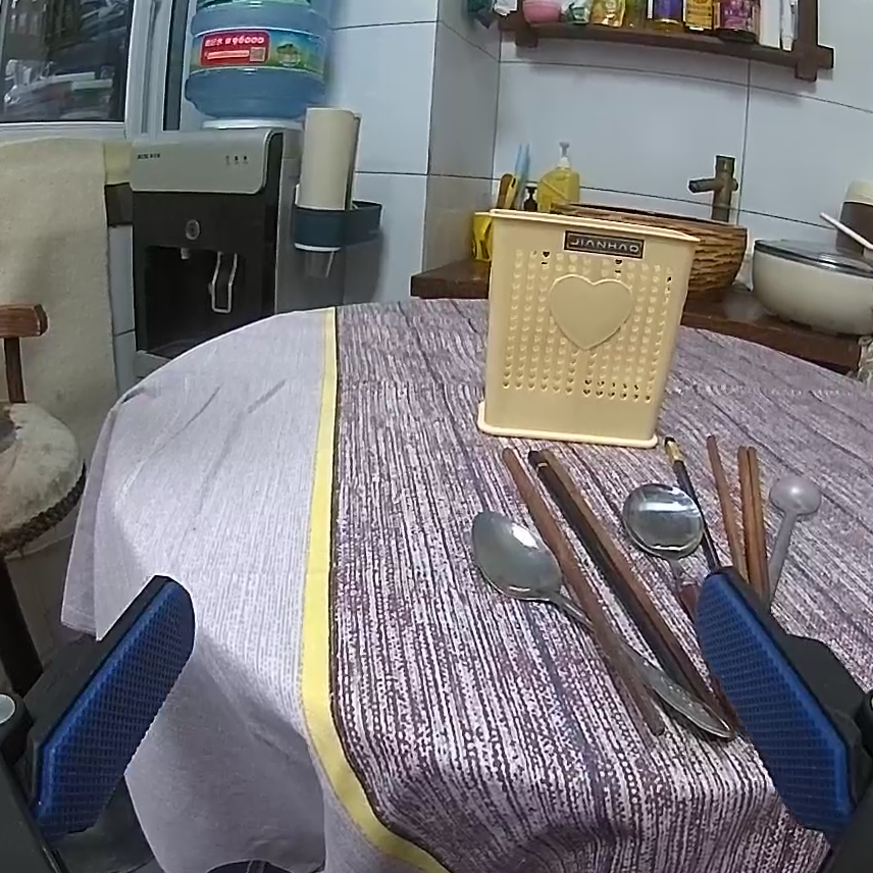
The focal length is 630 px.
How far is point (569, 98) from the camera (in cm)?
130.8
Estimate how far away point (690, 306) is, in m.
0.98
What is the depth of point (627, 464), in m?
0.40
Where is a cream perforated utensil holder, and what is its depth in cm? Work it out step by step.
Position in the image: (586, 301)
Edges: (488, 322), (675, 336)
Apparent size = √((675 - 488)² + (336 - 322)²) = 188 px
True size ≈ 12.9 cm
Distance from the camera = focal length × true size / apparent size = 630 × 12.9 / 188 = 43.2 cm
